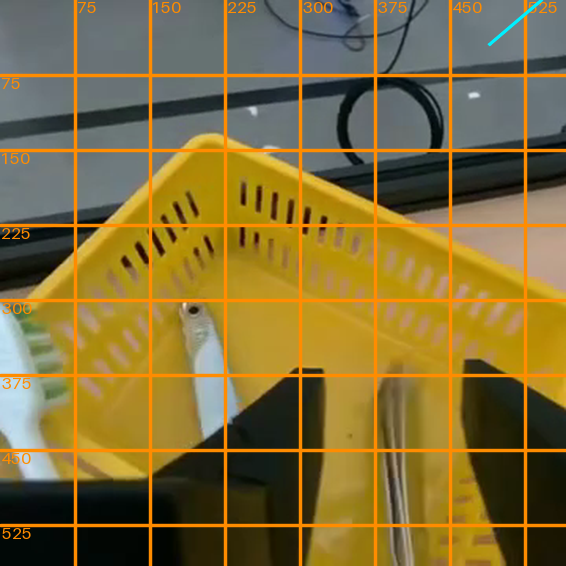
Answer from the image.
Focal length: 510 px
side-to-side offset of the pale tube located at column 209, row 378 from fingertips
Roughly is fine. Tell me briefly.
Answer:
That's 59mm to the left.
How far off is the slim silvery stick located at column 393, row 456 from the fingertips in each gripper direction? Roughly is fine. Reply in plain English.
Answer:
To get to the slim silvery stick located at column 393, row 456: 8mm to the right, 65mm down and 56mm forward.
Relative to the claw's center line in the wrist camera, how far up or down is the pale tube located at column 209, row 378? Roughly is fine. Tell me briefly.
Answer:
Jog 39mm down.
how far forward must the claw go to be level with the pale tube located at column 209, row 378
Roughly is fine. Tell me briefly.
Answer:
Around 67mm to go.
